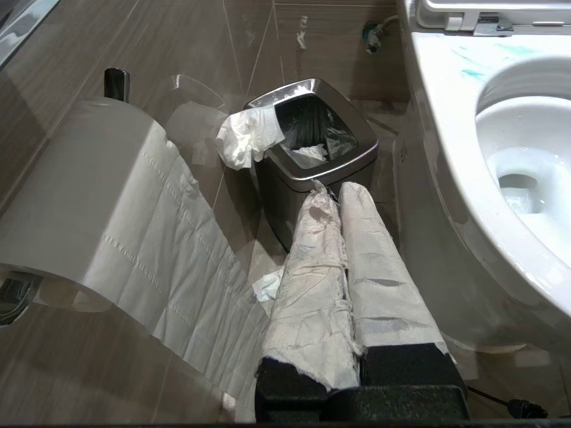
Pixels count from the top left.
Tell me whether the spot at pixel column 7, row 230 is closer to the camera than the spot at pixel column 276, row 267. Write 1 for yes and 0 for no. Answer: 1
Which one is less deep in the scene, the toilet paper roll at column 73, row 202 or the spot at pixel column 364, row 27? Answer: Pretty sure it's the toilet paper roll at column 73, row 202.
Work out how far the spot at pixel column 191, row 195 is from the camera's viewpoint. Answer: The depth is 27.5cm.
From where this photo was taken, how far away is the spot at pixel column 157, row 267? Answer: 23.7cm from the camera.
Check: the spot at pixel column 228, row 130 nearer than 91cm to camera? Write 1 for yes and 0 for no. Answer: 1
